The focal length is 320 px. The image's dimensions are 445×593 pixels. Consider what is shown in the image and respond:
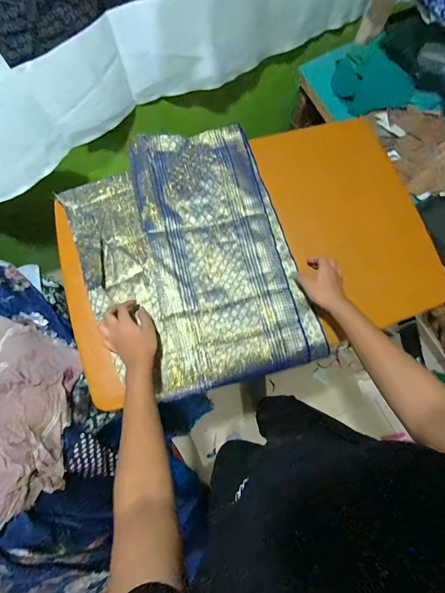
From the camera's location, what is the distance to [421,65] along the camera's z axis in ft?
3.126

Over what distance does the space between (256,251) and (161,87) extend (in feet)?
1.795

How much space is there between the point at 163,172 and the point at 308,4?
0.631 metres

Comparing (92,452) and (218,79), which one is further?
(218,79)

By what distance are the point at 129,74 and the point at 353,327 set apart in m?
0.784

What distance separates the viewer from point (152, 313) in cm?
60.7

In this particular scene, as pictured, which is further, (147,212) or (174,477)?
(174,477)

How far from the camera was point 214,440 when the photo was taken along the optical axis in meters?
1.260

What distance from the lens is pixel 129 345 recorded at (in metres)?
0.526

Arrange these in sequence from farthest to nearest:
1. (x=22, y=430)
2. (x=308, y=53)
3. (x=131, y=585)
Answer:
(x=308, y=53) > (x=22, y=430) > (x=131, y=585)

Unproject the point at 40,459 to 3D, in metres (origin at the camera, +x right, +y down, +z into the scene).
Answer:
(-0.357, 0.319, 0.630)

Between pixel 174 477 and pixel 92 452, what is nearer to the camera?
pixel 92 452

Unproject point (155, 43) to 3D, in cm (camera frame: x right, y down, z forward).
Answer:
(-15.5, -58.7, 74.4)

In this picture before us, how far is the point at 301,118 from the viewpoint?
1116 mm

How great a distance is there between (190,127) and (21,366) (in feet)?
2.837

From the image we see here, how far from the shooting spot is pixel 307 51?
0.964 metres

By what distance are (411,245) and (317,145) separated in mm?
287

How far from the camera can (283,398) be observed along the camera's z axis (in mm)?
900

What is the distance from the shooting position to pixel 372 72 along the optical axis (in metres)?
0.883

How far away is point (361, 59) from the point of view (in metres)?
0.886

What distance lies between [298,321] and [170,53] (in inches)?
27.73

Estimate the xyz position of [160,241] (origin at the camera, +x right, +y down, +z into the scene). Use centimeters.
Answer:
(-12.3, -10.9, 63.7)

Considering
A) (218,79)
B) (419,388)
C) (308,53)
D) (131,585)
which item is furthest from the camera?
(308,53)
